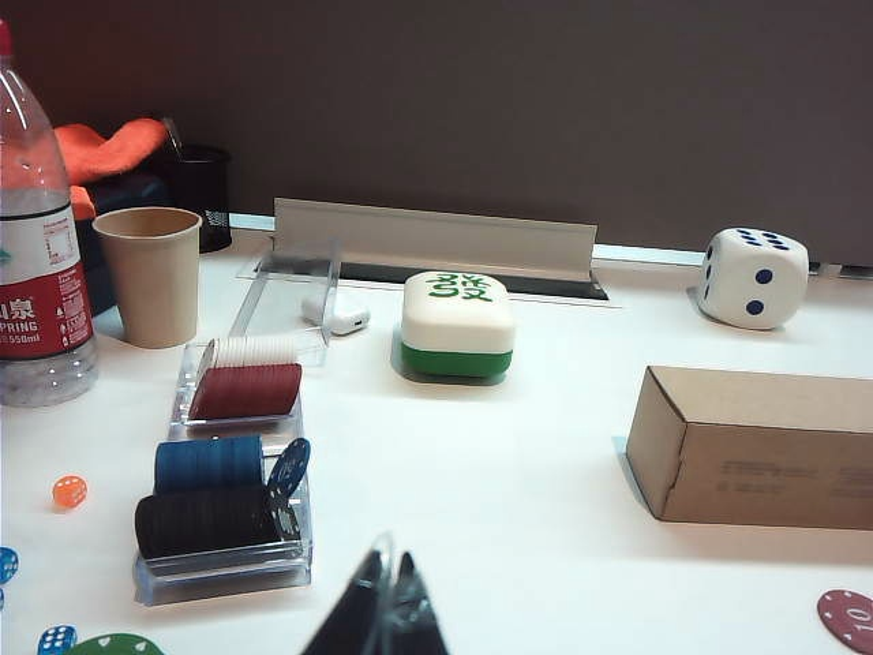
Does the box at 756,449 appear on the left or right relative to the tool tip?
Right
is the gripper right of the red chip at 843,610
No
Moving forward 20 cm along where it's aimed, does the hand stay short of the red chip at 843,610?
No
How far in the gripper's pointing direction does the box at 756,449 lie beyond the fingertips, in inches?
8.0 in
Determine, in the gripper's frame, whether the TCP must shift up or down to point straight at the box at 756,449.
Down
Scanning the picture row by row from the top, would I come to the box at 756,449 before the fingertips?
Yes
